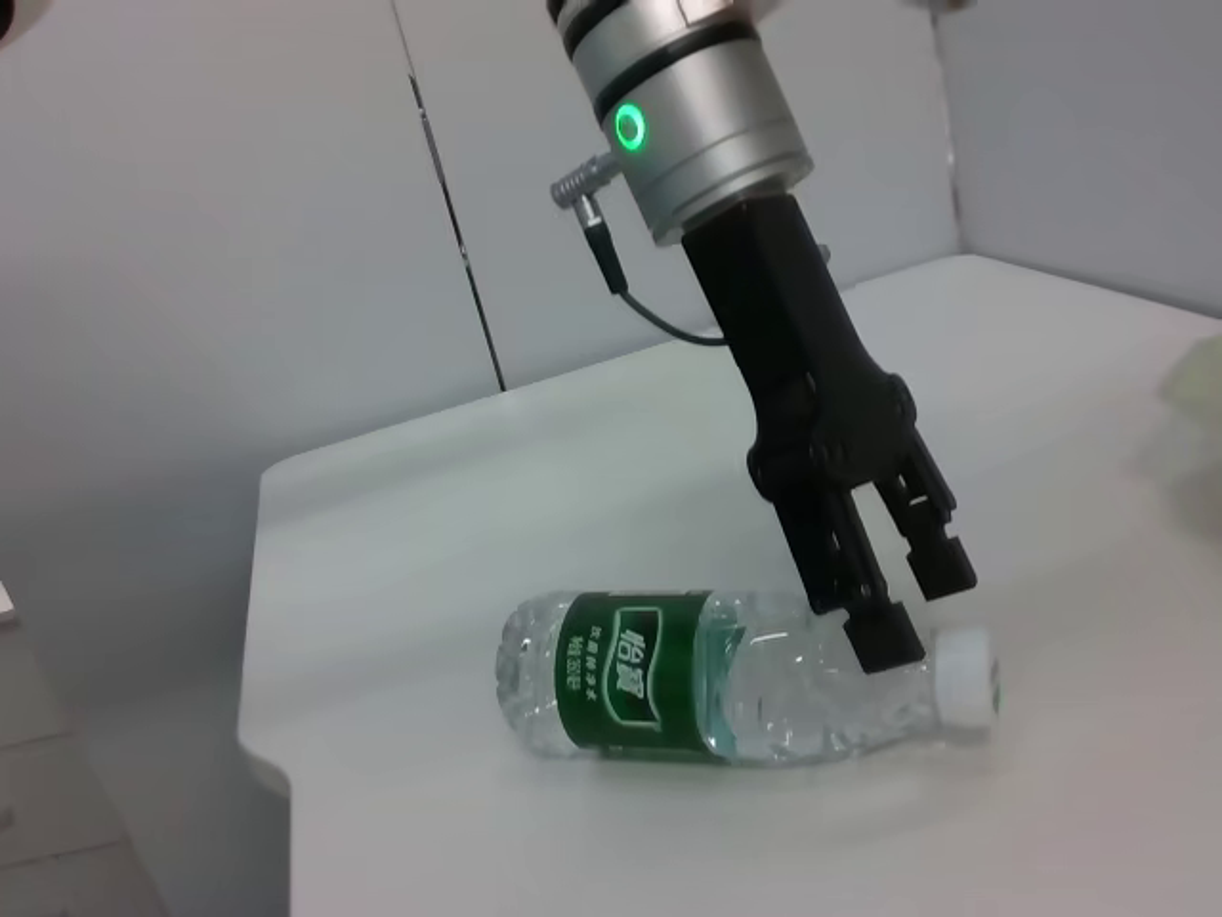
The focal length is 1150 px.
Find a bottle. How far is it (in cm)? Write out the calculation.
Location: (745, 679)
Edge pixels: (496, 671), (996, 686)
Size in pixels = √((996 - 496)² + (686 - 671)²) = 500 px
Actual size ≈ 17.9 cm
Depth = focal length · actual size / size in pixels = 1150 · 17.9 / 500 = 41.2 cm
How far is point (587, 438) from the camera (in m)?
0.770
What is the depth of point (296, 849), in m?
0.435
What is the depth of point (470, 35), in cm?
81.1
